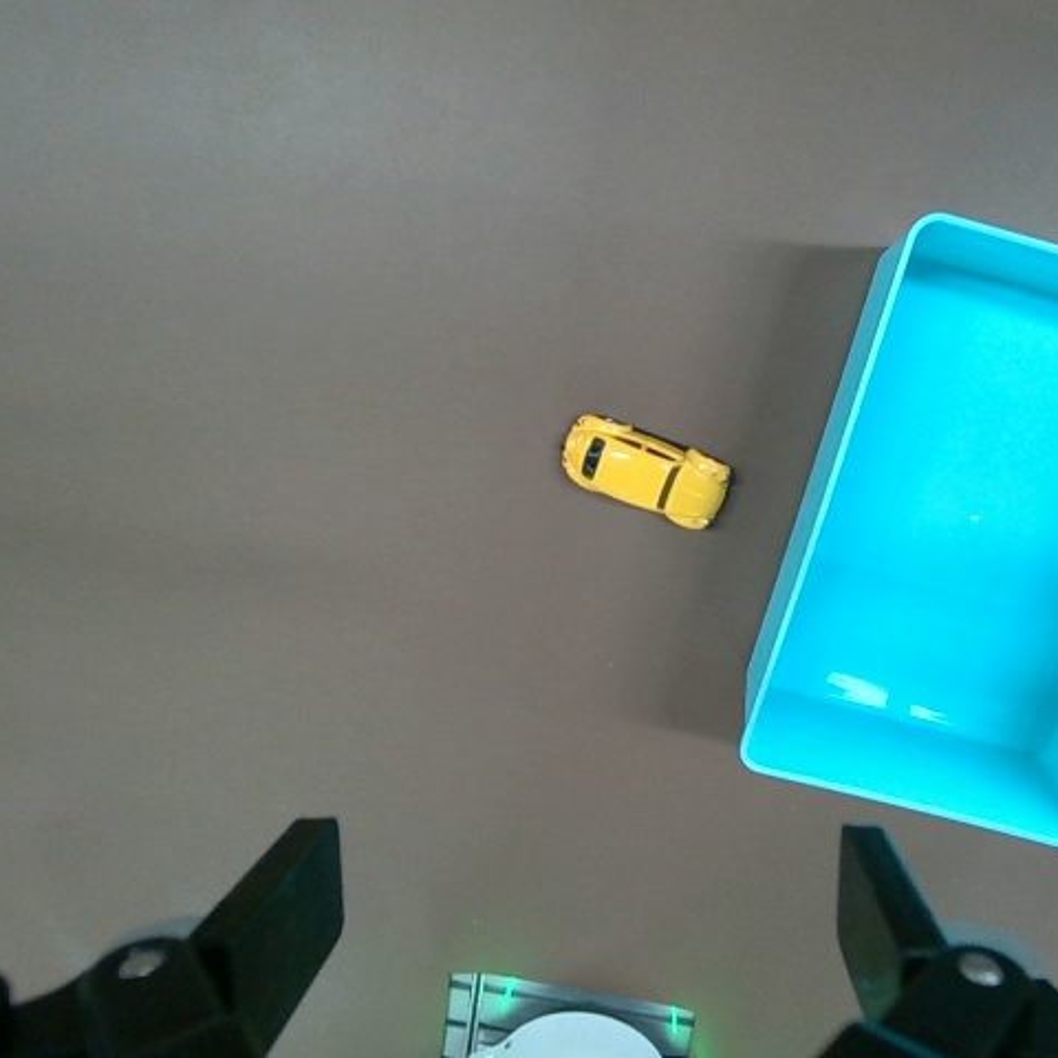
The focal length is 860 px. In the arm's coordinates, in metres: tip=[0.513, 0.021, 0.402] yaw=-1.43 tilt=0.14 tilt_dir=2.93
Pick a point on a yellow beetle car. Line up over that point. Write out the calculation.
Yellow beetle car: at (616, 461)
Going straight down, the gripper lands at: (658, 480)
Gap right in the picture ≈ -0.026 m
Gap up in the picture ≈ 0.011 m
Picture right, in the arm's axes = (cos(yaw), sin(yaw)) = (cos(-1.43), sin(-1.43)) = (0.140, -0.990)
Picture up, in the arm's axes = (-sin(yaw), cos(yaw)) = (0.990, 0.140)
Move = gap right · picture right + gap up · picture up = -0.026 · (0.140, -0.990) + 0.011 · (0.990, 0.140) = (0.007, 0.027) m
Goal = tip + move = (0.513, 0.021) + (0.007, 0.027) = (0.520, 0.048) m
Distance to move = √(0.007² + 0.027²) = 0.028 m
Lined up before moving (within 0.02 m)? 0.028 ≥ 0.02, so no
